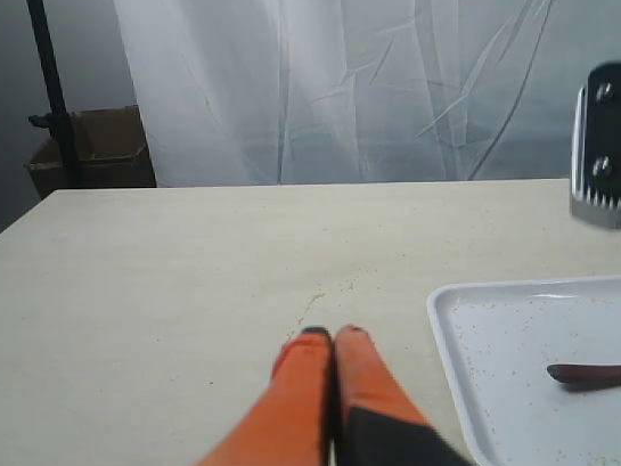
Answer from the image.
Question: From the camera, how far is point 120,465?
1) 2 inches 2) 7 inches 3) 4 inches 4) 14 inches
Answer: 4

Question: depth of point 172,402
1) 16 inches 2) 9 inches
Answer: 1

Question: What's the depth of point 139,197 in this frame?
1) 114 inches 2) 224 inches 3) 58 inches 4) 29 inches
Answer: 4

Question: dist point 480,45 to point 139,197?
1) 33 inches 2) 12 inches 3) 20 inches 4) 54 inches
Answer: 3

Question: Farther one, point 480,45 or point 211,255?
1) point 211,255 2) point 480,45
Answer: 2

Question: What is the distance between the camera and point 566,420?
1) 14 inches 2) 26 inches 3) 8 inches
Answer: 1

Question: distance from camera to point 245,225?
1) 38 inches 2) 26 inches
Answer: 2

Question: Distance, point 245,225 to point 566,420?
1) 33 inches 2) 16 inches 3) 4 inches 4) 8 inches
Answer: 2

